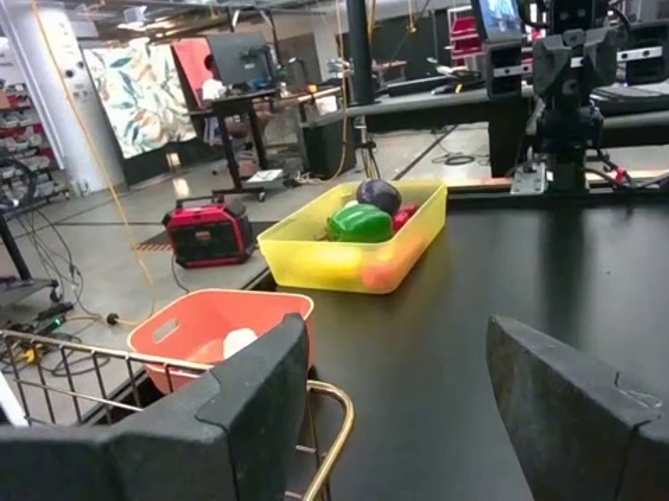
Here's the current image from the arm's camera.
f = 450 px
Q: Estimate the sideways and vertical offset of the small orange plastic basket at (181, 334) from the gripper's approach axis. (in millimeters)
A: left by 184, down by 170
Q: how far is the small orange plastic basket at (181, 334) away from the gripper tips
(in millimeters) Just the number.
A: 384
